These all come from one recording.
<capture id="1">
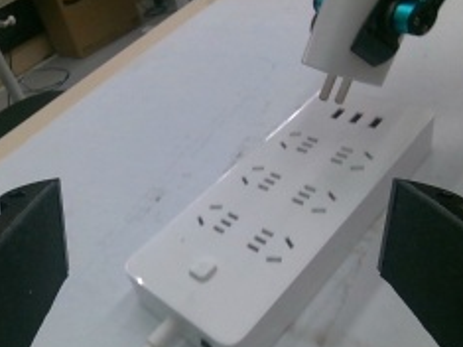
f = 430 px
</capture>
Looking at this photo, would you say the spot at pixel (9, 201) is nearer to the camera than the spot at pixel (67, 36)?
yep
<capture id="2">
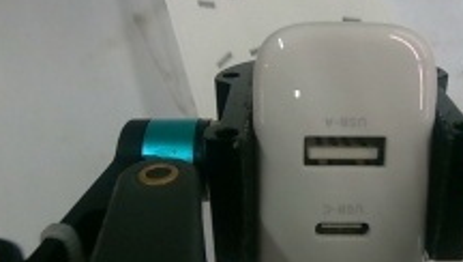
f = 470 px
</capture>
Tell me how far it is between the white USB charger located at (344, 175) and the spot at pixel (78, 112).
Around 0.160m, point to point.
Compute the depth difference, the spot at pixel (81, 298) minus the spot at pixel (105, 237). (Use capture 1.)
-0.044m, approximately.
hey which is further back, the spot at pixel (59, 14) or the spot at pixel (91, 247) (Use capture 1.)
The more distant is the spot at pixel (59, 14).
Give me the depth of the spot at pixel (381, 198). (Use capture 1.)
Somewhere near 0.268m.
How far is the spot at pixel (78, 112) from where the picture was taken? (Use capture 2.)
0.221m, roughly.
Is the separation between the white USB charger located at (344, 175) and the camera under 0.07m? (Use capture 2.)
nope
